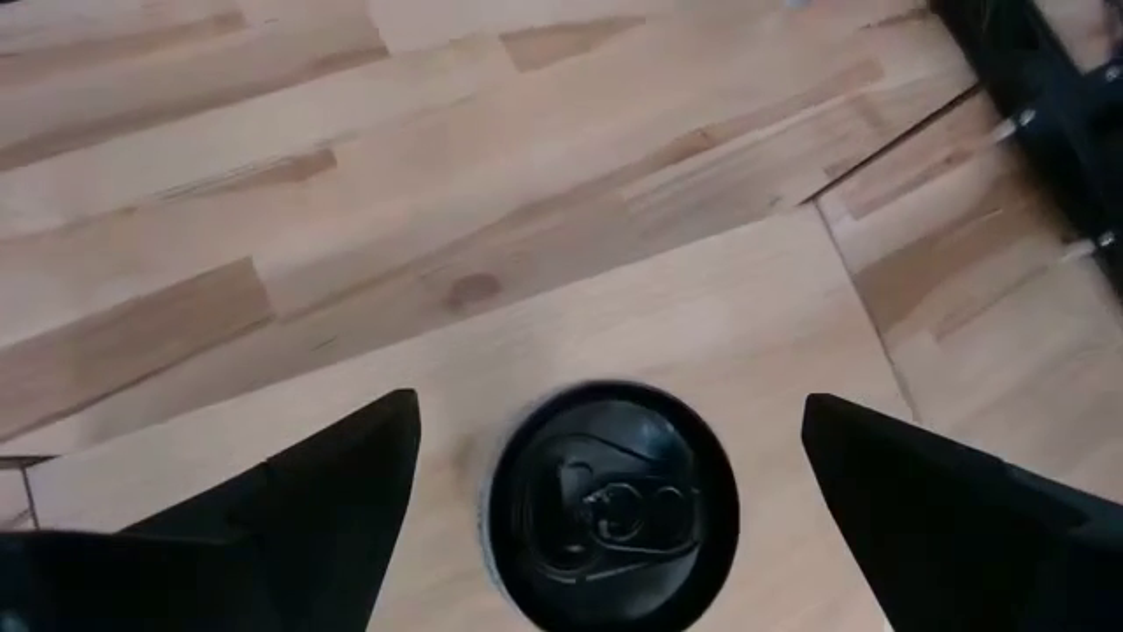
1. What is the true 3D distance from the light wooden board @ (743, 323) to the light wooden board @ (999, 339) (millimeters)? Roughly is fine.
233 millimeters
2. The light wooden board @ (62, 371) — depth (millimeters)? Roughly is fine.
275 millimeters
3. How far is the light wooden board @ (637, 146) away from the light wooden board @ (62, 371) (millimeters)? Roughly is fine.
340 millimeters
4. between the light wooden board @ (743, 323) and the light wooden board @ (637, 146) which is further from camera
the light wooden board @ (637, 146)
